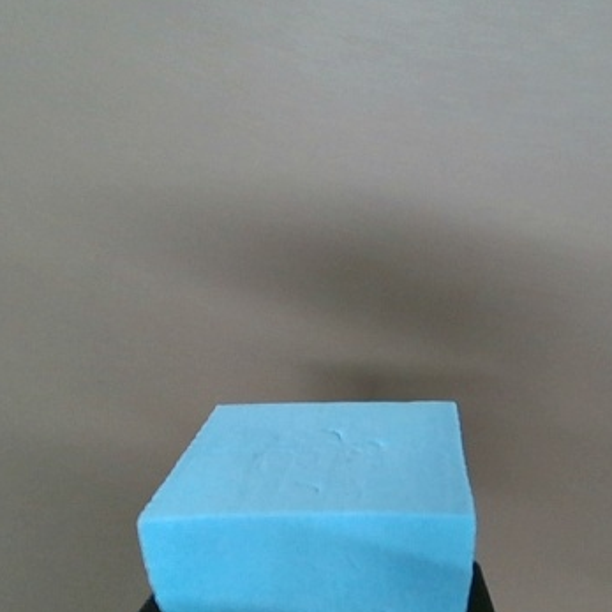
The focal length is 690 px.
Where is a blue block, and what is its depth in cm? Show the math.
Pixel: (306, 533)
Edge pixels: (149, 575), (470, 575)
Span in pixels = 470 - 149 = 321 px
True span ≈ 5.9 cm
Distance = focal length * true span / span in pixels = 690 * 5.9 / 321 = 12.7 cm
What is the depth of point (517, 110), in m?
0.250
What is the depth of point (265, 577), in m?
0.124
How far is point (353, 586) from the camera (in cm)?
12.5
